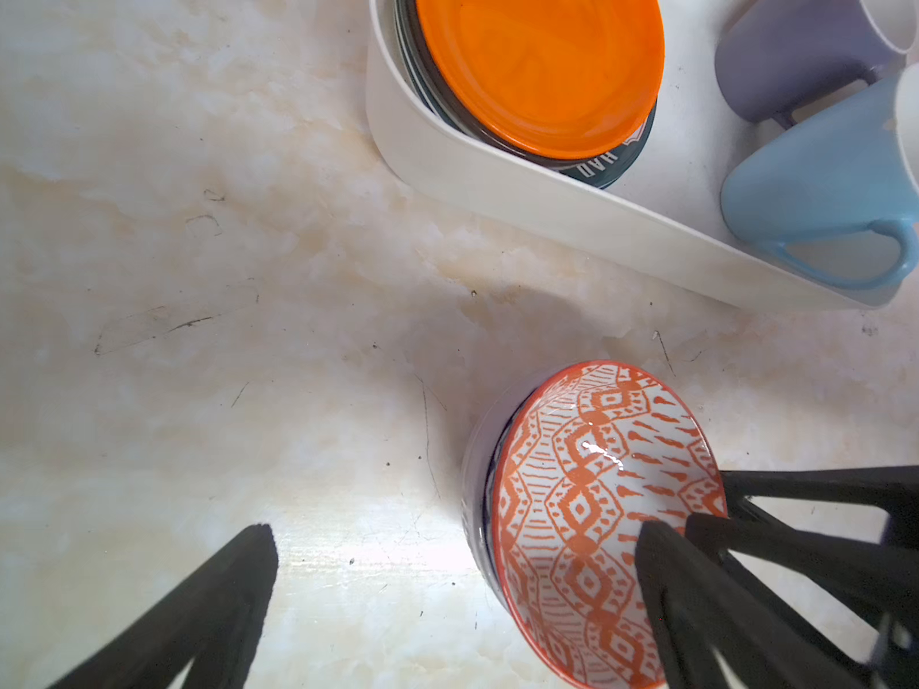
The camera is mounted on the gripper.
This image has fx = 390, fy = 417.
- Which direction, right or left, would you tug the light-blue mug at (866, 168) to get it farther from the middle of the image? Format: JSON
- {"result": "right"}
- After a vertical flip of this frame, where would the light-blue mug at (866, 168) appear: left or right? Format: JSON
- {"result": "right"}
